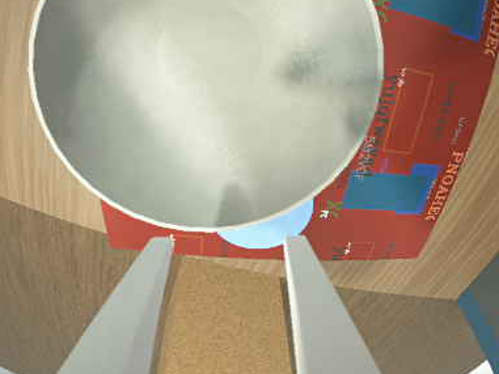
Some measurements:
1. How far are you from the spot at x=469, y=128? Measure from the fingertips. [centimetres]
25.1
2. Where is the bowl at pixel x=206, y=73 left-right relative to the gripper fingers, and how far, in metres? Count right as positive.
-0.021
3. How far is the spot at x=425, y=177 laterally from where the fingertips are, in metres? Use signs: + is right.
+0.173
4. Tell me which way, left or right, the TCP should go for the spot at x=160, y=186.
left
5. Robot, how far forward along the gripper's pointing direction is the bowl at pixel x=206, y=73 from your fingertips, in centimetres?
12.6
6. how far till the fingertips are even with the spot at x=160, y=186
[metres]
0.081
